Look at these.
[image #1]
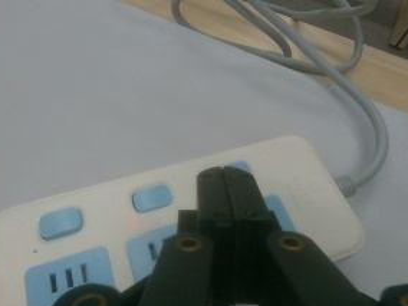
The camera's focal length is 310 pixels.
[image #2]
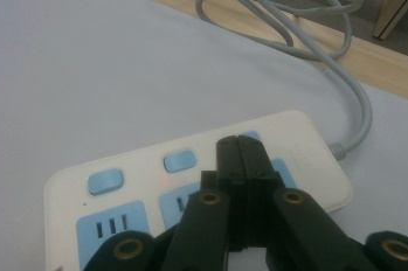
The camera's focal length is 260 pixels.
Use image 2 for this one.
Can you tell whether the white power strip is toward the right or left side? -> Left.
